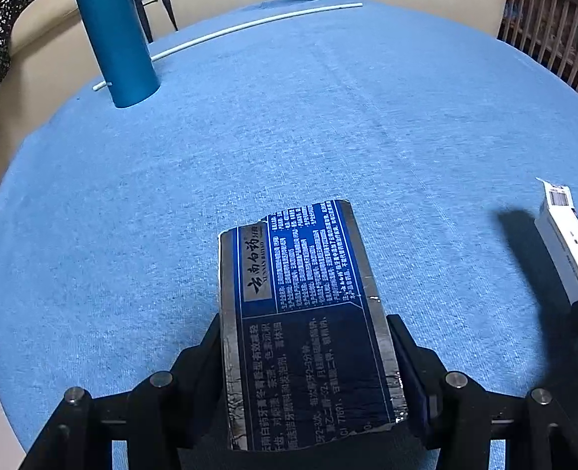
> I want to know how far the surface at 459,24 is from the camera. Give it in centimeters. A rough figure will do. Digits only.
45
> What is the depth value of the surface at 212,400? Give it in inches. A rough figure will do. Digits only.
3
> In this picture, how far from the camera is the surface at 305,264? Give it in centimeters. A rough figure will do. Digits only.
10
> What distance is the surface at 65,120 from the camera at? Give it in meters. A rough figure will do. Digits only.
0.33
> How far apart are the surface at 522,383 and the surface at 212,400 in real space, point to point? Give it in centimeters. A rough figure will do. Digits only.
15
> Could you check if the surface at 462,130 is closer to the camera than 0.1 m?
Nope
